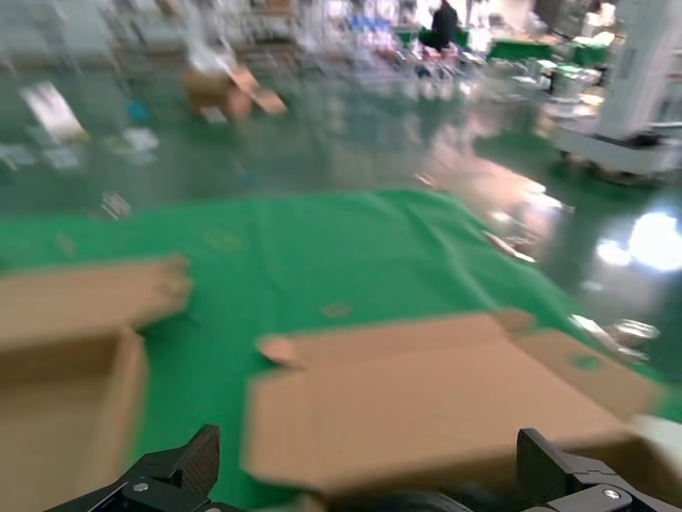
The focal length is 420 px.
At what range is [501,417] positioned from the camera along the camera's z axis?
329mm

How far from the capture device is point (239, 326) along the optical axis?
0.48 meters

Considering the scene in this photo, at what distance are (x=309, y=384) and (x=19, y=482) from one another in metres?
0.24

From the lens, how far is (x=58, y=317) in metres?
0.48

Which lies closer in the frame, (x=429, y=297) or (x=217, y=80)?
(x=429, y=297)

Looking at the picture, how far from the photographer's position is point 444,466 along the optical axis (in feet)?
0.94

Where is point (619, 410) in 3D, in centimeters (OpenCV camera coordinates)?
(21.6, 11.8, 32.3)

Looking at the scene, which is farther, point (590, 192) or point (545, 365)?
point (590, 192)

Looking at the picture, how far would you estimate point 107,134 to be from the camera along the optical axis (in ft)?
11.89

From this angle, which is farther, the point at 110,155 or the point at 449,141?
the point at 449,141

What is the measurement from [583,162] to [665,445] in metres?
3.43

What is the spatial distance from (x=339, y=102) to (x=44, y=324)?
4766 mm

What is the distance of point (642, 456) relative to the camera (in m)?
0.30

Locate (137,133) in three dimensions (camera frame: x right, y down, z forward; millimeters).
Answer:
(-1824, -1108, 3684)

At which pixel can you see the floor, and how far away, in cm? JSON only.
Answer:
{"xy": [501, 160], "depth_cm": 332.6}

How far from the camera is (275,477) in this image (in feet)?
0.93

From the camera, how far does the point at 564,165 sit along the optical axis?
3259mm

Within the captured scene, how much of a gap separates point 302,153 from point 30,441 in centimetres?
321.0
